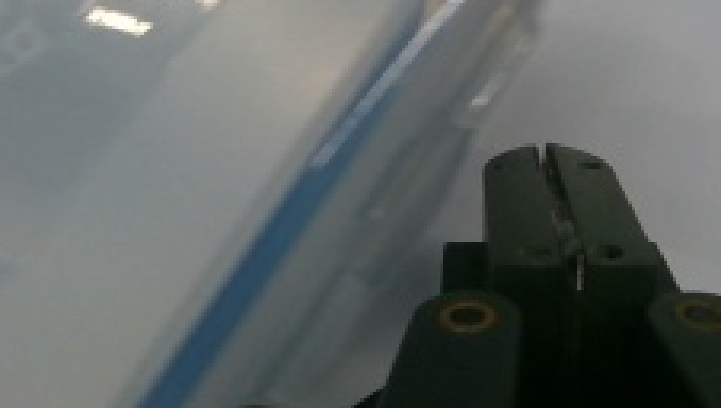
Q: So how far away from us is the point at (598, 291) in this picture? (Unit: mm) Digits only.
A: 75
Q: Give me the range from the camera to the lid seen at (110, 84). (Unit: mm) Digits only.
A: 181
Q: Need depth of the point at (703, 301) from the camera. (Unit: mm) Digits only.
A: 69
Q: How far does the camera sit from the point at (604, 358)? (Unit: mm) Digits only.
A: 75
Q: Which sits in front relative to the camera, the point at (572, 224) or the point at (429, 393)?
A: point at (429, 393)
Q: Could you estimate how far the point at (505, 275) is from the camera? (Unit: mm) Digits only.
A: 77
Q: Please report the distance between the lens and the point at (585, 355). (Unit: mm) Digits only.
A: 76
